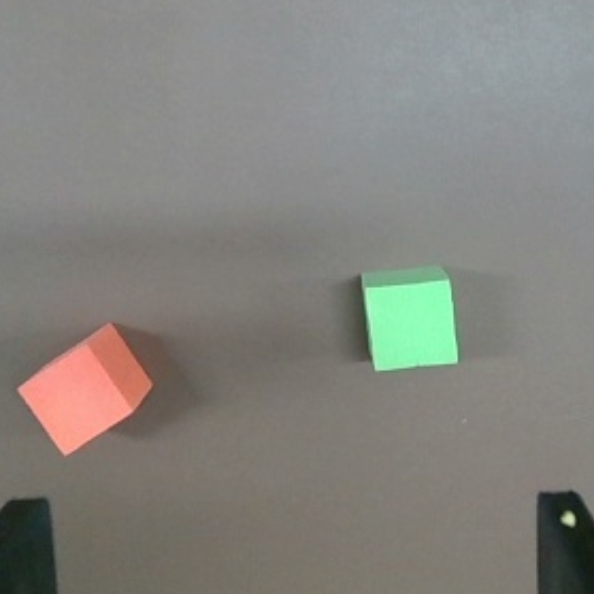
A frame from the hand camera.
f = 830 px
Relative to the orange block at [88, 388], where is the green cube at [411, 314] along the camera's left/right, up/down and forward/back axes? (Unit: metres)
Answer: right 0.227, up 0.055 and back 0.014
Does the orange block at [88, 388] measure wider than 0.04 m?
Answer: yes
